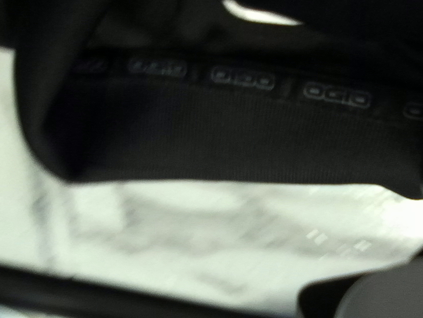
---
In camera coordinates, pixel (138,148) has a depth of 17 cm.
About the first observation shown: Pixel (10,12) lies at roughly 18 cm from the camera.
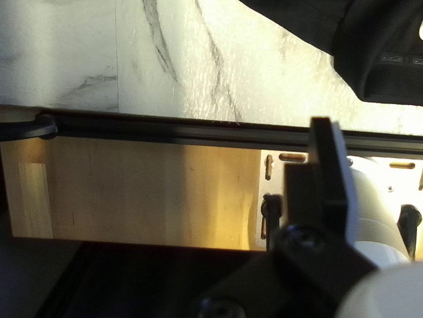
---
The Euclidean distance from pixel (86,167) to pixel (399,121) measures 34 cm.
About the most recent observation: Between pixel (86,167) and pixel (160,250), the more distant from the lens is pixel (160,250).
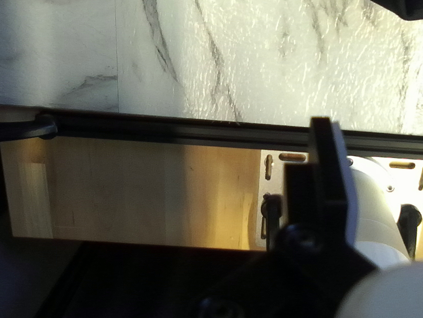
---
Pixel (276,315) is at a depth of 9 cm.
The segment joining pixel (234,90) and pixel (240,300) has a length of 45 cm.
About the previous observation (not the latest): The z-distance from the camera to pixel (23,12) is 53 cm.
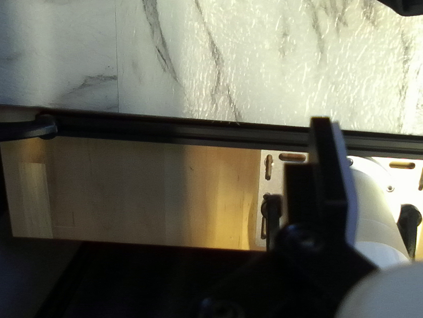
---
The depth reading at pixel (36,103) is 57 cm.
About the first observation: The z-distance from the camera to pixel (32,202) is 26 cm.
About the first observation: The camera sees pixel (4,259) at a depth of 29 cm.
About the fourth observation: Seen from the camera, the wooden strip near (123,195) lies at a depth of 61 cm.
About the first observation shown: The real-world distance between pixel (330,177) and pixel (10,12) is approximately 12 cm.
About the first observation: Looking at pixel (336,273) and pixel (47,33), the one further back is pixel (336,273).
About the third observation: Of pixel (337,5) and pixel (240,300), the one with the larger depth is pixel (337,5).
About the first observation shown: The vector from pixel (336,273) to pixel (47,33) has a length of 17 cm.
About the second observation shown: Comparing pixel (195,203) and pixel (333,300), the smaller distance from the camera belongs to pixel (333,300).
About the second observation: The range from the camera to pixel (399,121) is 53 cm.
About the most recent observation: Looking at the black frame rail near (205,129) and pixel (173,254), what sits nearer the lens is the black frame rail near (205,129).
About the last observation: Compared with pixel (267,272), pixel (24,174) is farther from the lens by 51 cm.
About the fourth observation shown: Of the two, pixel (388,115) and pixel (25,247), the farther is pixel (25,247).
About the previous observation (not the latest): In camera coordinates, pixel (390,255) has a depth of 38 cm.
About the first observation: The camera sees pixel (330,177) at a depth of 17 cm.
